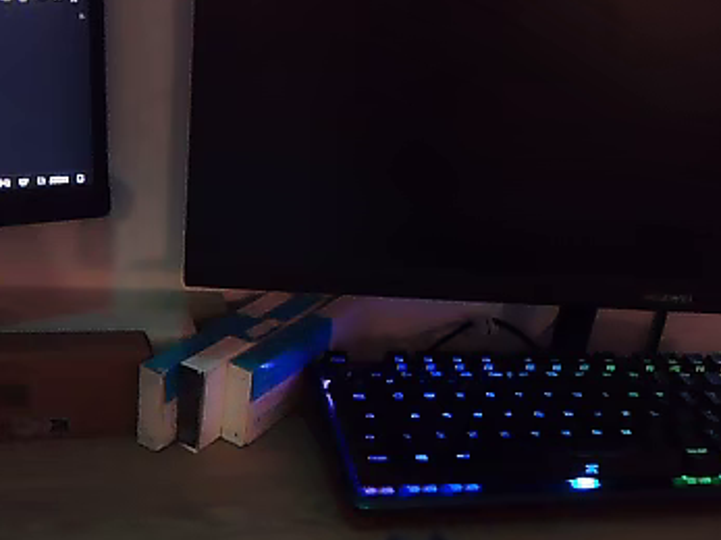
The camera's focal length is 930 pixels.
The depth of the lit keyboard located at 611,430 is 58.6 cm.
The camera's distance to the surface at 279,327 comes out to 60.2 cm.
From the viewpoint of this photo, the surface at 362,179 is 47.9 cm away.
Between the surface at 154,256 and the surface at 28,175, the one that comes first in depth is the surface at 28,175.
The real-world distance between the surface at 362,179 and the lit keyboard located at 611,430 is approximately 24.2 cm.
